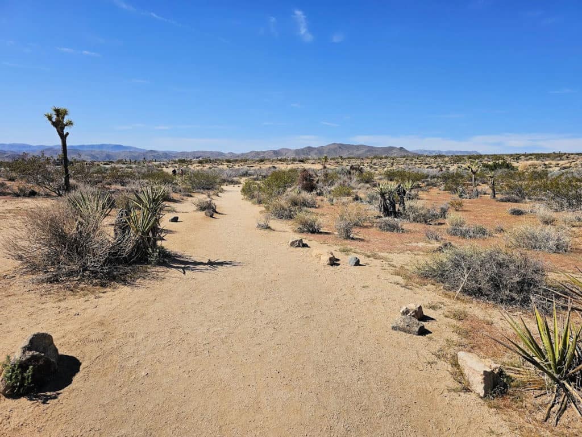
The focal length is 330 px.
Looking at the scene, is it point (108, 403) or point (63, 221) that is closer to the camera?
point (108, 403)

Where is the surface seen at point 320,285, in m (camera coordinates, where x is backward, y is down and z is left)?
(-7.32, 1.51, -0.67)

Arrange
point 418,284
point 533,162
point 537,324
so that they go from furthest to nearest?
point 533,162
point 418,284
point 537,324

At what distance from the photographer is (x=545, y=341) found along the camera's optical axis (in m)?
3.50

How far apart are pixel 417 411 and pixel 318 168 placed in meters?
50.4

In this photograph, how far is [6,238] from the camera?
8.59m

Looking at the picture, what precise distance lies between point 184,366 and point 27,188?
21.3 meters

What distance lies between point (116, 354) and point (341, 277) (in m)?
4.99

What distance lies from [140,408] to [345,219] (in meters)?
11.0

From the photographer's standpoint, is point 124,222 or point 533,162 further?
point 533,162

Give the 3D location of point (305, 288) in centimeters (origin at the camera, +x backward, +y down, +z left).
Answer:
(-714, 153, -32)

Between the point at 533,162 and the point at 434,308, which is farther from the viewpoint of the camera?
the point at 533,162

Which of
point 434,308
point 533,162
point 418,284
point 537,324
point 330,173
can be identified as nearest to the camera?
point 537,324

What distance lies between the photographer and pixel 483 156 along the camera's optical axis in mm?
73875

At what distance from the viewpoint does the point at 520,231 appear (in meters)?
10.7

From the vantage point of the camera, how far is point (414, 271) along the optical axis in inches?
317

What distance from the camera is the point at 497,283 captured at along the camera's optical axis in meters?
6.50

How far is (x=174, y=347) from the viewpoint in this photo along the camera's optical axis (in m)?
4.64

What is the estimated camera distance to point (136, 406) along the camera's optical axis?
3.52 meters

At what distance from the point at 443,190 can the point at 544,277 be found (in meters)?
23.7

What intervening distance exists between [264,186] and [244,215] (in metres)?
5.43

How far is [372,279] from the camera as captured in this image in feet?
25.4

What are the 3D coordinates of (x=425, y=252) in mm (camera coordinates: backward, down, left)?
(-9914, 1041, -4070)
